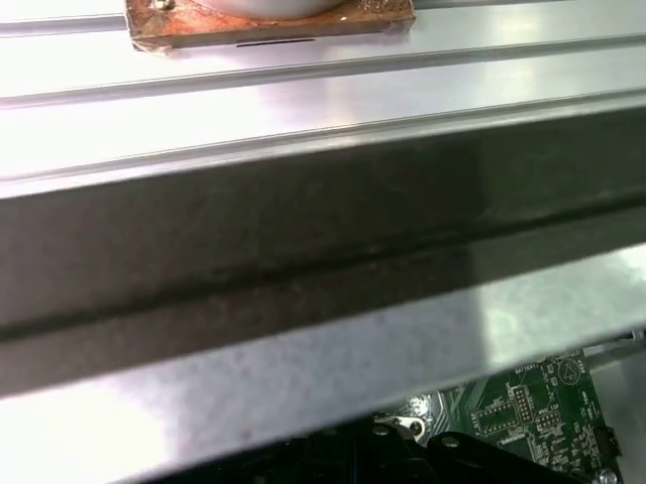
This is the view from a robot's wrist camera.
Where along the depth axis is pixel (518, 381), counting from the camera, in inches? 7.4
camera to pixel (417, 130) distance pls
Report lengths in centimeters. 22.9
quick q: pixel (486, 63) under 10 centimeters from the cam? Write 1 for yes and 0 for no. 0
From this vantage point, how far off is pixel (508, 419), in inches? 7.2
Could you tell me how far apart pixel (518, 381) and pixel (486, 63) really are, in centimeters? 18.8
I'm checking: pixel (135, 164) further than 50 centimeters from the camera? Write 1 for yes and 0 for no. 0
